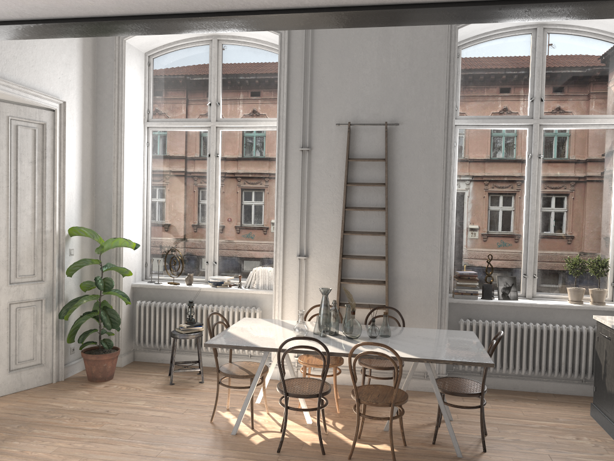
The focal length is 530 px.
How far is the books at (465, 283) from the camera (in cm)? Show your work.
Endpoints: (455, 283), (478, 284)
Actual span: about 25.2 cm
Apparent span = sqrt((478 - 455)^2 + (284 - 283)^2) = 23 px
Depth = focal length * actual span / apparent span = 530 * 25.2 / 23 = 580.7 cm
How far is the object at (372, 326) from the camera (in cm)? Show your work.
Endpoints: (375, 308), (375, 338)
Actual span: about 25.6 cm
Apparent span = 338 - 308 = 30 px
Depth = focal length * actual span / apparent span = 530 * 25.6 / 30 = 452.3 cm
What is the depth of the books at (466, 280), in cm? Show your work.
Endpoints: (453, 280), (479, 279)
Actual span: about 27.6 cm
Apparent span = sqrt((479 - 453)^2 + (280 - 279)^2) = 26 px
Depth = focal length * actual span / apparent span = 530 * 27.6 / 26 = 562.6 cm
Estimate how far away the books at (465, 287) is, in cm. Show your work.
Endpoints: (454, 287), (478, 287)
Actual span: about 26.8 cm
Apparent span = 478 - 454 = 24 px
Depth = focal length * actual span / apparent span = 530 * 26.8 / 24 = 591.8 cm
